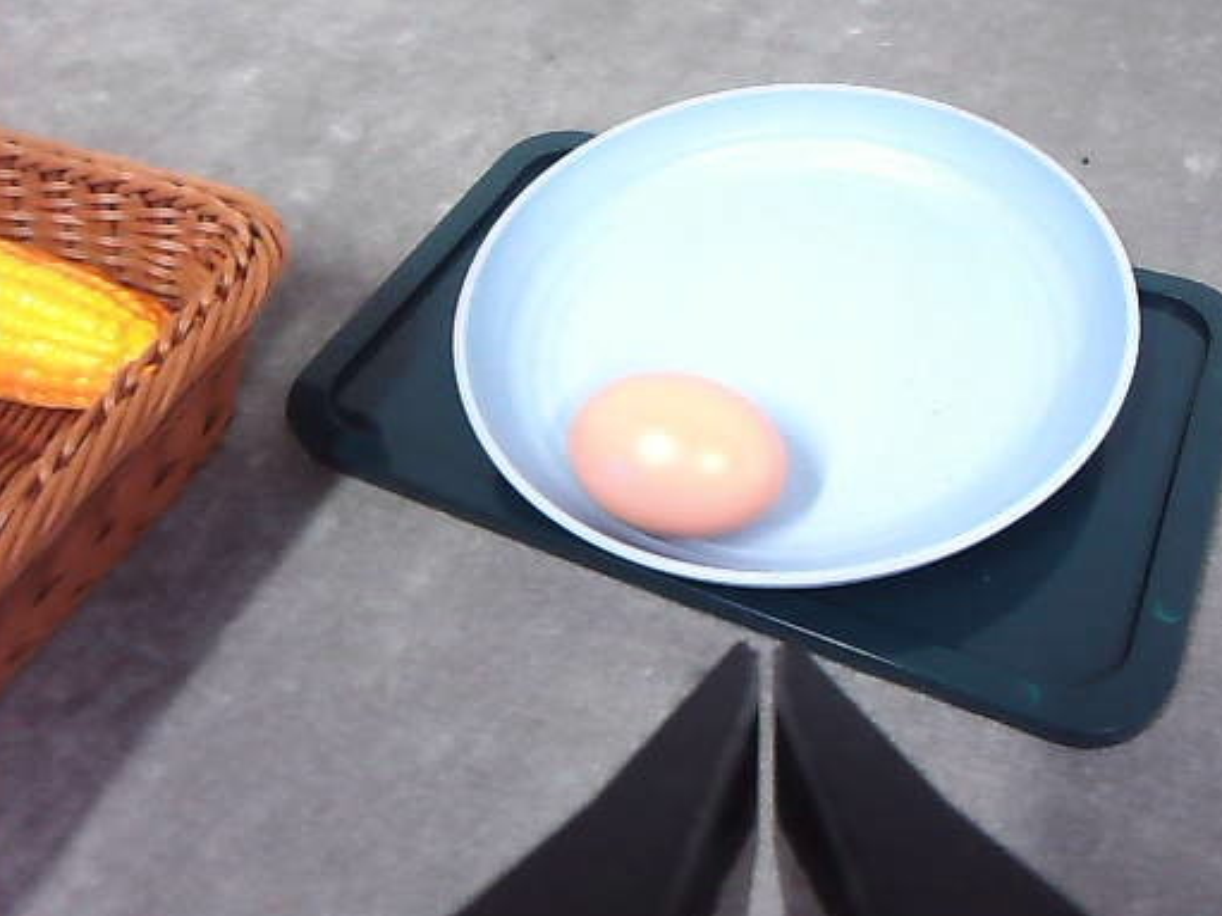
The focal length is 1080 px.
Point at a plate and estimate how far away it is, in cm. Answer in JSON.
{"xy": [866, 259], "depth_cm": 35.9}
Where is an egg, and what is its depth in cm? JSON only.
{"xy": [675, 453], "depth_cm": 27.1}
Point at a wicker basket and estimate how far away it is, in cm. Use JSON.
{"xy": [75, 486], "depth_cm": 24.8}
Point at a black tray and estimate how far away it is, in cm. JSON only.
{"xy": [1046, 630], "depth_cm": 27.6}
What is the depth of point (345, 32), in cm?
47.9
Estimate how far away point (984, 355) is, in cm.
33.0
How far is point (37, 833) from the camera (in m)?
0.257
